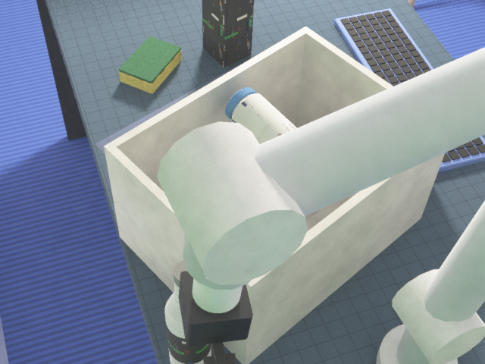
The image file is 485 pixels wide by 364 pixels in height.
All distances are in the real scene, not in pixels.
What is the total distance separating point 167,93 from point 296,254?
1.911 feet

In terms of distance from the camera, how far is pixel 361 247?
109.5cm

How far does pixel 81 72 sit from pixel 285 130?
1.801 ft

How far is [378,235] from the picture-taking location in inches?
43.95

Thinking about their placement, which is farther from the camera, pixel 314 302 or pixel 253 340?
pixel 314 302

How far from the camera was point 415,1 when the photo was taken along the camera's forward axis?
2.738 meters

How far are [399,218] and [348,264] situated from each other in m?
0.117

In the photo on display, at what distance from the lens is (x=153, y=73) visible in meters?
1.384

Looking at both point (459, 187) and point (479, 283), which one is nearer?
point (479, 283)

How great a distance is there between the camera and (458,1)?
2.743 meters

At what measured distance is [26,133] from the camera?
2.261 meters

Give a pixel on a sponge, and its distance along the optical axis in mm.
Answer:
[150,64], 1399 mm

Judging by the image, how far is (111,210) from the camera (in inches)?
48.05

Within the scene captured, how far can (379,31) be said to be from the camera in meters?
1.507

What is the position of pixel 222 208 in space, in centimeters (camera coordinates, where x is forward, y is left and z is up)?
(50.3, 1.4, -1.8)

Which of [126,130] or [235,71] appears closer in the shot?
[235,71]

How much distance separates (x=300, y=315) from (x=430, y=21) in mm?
1860

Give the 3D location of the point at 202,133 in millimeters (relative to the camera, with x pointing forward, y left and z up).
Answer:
(540, 29, 35)
